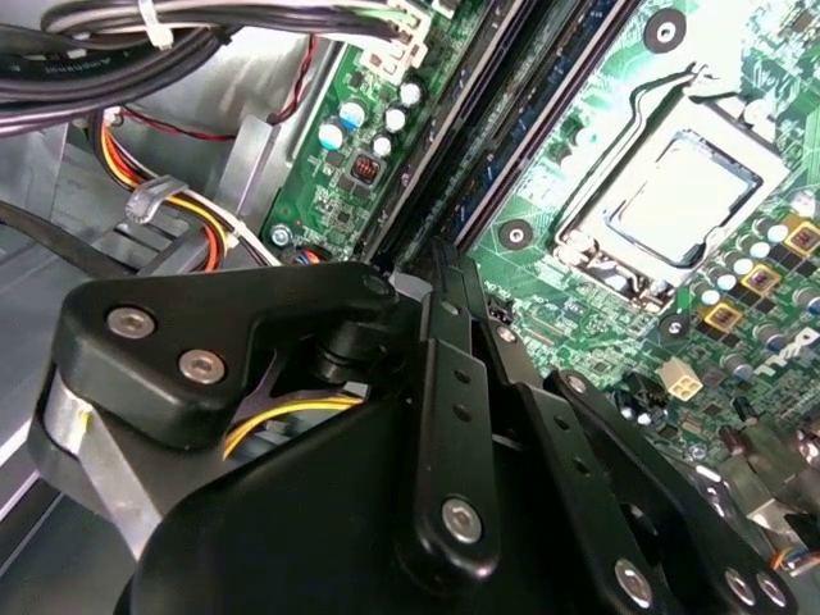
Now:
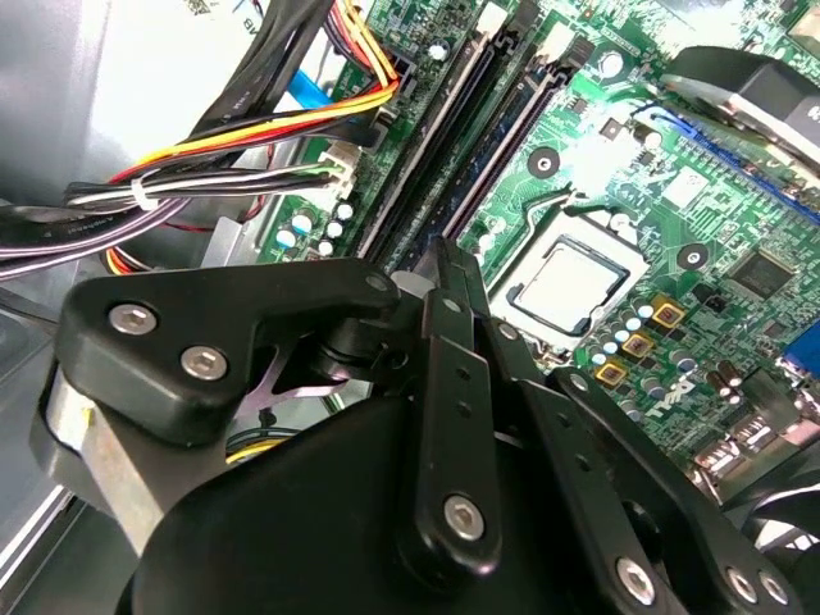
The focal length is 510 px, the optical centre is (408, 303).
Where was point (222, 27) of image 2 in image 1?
out of view
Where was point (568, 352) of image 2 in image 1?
[670, 290]
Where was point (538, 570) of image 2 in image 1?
on the gripper
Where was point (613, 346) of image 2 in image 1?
[730, 280]
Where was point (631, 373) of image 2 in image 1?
[742, 318]
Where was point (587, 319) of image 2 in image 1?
[700, 245]
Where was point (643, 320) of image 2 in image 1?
[772, 246]
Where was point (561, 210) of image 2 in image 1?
[683, 96]
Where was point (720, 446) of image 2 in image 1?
out of view
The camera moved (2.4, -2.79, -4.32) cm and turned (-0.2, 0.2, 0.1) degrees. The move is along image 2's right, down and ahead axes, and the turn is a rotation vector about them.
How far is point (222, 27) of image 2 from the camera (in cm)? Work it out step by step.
Same point in image 1: out of view, so can't triangulate
Depth by eye ~ 13.8 cm
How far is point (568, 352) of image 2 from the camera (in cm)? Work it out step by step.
Same point in image 1: (670, 290)
Lens distortion: small
With the camera's turn undone = (670, 290) rotated by (0.2, -0.2, -0.1) degrees = (668, 288)
Parallax in x = 668 - 568 = 100 px
Pixels from centre = 668 - 408 = 260 px
Depth = (focal length * move right - pixels from centre * move ahead) / parallax = (510 * 2.4 - 260 * (-4.32)) / 100 = (1224 - (-1123.2)) / 100 = 2347.2 / 100 = 23.5 cm
